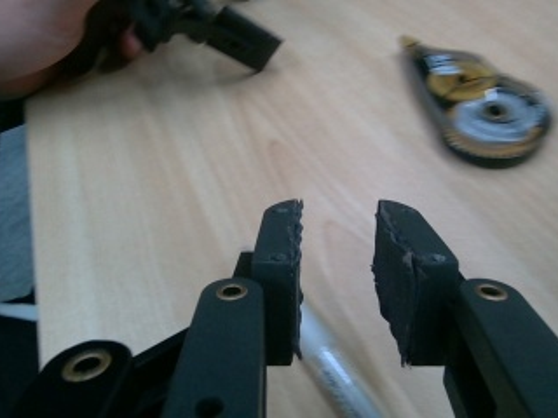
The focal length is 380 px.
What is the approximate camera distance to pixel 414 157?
176 mm

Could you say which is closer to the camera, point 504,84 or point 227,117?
point 504,84

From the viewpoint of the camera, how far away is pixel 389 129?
0.189m

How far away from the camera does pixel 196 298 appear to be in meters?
0.157

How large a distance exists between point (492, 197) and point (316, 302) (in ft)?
0.289

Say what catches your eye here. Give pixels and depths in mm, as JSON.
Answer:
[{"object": "correction tape roller", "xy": [483, 108], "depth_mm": 167}, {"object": "pen", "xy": [335, 366], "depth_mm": 130}]

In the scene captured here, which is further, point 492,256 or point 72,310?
point 72,310

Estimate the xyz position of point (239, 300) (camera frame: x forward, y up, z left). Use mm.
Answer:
(68, -16, 7)

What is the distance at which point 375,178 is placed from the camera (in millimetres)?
174

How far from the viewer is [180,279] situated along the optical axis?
0.537 ft

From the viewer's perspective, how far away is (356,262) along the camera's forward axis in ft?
0.498

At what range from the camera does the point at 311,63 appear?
23.3 centimetres

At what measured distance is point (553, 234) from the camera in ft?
0.465

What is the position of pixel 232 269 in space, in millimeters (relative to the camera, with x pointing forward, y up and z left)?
(162, -25, 19)

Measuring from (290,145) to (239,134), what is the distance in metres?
0.030

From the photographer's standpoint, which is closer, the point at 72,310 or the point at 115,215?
the point at 72,310

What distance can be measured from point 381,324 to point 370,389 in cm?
2.2

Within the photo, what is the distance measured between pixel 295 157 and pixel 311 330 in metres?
0.087
